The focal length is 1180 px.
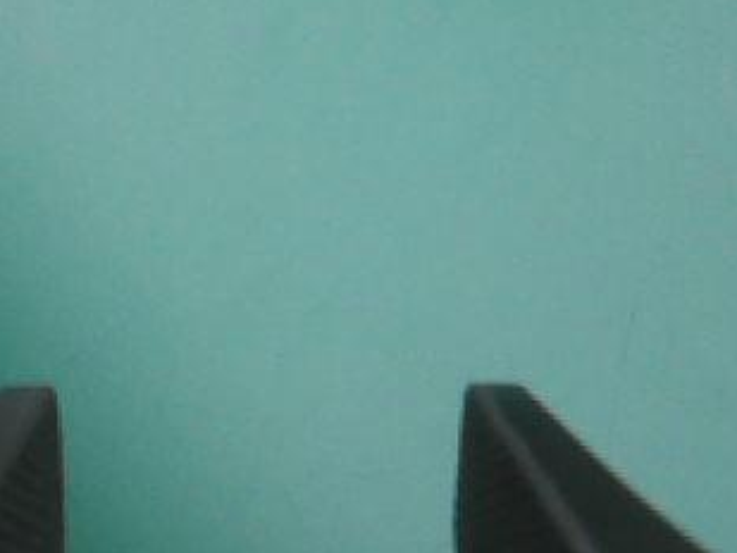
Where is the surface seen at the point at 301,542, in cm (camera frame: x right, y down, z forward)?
(-2.4, 9.4, 43.2)

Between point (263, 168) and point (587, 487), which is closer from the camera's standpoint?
point (587, 487)

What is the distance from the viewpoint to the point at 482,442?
10.9 cm

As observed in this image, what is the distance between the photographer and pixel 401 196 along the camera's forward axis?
0.472m

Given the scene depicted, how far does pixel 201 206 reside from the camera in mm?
473

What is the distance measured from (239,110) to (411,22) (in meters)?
0.082

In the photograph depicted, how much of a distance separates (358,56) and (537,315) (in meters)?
0.131

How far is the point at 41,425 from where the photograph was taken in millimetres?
106

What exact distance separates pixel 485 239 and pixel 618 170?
0.198 ft

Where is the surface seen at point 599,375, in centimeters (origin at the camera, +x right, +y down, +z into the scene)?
(8.4, 3.5, 45.0)

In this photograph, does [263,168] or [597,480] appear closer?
[597,480]

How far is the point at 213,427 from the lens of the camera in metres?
0.444

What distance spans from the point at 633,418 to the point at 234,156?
182 mm

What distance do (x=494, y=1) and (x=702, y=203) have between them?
11.8 cm

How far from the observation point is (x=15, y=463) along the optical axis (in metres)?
0.099

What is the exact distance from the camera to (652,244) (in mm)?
466

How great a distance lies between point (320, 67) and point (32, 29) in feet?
0.430

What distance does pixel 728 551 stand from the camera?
43.1cm

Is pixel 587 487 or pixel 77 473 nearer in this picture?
pixel 587 487

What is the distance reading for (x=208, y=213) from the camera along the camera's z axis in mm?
472

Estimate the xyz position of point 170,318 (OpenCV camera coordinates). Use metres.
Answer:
(-0.077, 0.016, 0.458)
